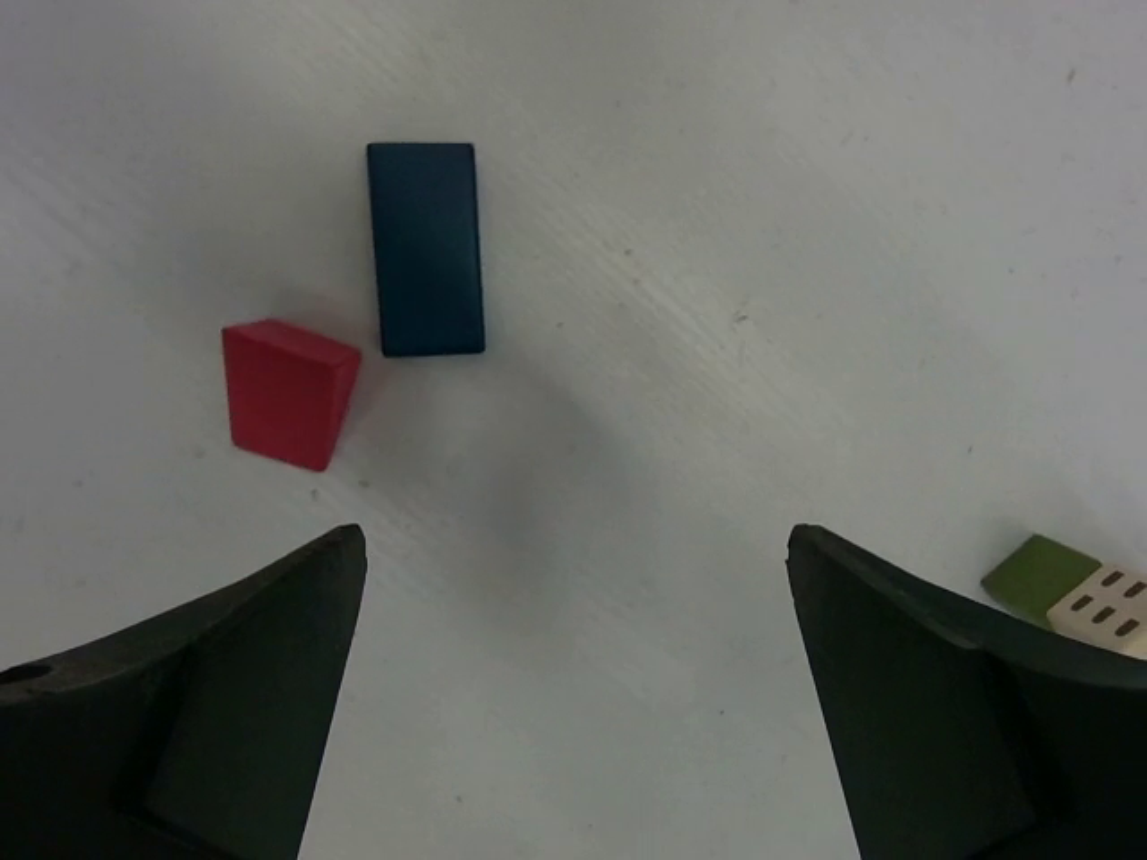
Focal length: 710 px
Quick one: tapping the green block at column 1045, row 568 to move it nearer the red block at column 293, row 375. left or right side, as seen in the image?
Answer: Right.
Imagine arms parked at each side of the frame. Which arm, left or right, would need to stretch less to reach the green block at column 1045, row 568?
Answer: Right.
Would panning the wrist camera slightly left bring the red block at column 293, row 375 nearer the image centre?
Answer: Yes.
